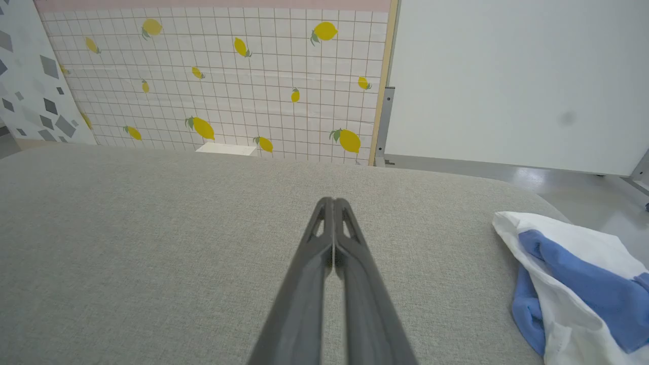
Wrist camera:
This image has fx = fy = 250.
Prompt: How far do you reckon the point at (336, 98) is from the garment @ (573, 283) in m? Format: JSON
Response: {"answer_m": 0.782}

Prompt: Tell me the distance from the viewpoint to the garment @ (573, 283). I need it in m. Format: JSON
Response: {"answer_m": 0.207}

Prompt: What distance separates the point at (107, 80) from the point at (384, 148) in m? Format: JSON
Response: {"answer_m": 1.160}

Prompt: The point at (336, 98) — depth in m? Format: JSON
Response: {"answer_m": 0.869}

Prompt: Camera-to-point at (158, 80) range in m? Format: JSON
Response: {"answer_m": 0.926}

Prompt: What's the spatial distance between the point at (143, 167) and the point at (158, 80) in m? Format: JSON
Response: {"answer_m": 0.694}

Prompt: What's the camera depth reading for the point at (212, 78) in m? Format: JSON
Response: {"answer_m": 0.893}

